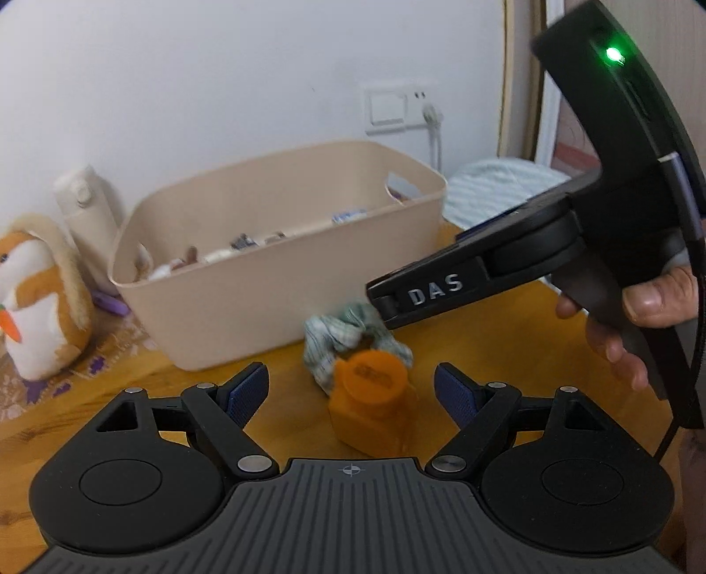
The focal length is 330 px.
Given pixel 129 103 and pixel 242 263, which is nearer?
pixel 242 263

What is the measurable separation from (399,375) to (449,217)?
0.367 meters

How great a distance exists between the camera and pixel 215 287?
211mm

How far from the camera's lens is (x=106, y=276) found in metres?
0.345

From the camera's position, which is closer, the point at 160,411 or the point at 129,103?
the point at 160,411

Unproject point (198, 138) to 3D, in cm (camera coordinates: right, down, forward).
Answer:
(-21.1, -20.7, 38.6)

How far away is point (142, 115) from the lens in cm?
32.2

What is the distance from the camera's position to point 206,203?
0.362 metres

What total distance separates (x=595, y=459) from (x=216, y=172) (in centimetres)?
40.6

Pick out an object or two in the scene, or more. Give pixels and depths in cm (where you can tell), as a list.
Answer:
- orange bottle [373, 405]: 16.5 cm
- cream flask [86, 216]: 29.2 cm
- plush hamster [38, 304]
- wooden table [507, 353]: 27.3 cm
- green scrunchie [348, 335]: 24.0 cm
- beige container [265, 282]: 22.5 cm

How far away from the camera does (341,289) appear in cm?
26.2

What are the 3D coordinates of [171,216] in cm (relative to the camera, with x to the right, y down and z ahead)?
(-21.5, -8.7, 34.6)

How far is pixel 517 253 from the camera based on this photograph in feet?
0.309

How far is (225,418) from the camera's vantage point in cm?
7.8

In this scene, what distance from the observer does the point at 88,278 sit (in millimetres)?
361

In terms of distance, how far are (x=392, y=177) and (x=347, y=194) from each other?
0.219 feet

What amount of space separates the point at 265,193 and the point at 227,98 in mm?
157

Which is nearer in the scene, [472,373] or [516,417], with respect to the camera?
[516,417]
